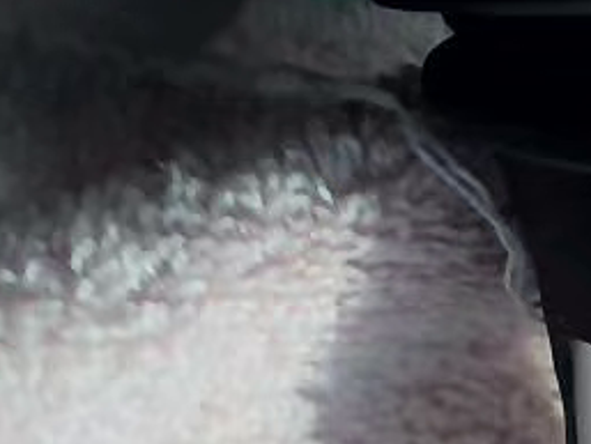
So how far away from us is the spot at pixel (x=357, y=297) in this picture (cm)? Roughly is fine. 8 cm
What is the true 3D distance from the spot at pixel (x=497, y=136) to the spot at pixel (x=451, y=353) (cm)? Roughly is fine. 4 cm
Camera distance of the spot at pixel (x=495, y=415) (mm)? 98 mm
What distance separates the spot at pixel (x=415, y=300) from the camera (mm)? 85 mm
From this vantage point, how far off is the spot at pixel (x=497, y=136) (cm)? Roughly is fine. 7 cm
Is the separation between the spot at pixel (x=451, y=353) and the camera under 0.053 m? no
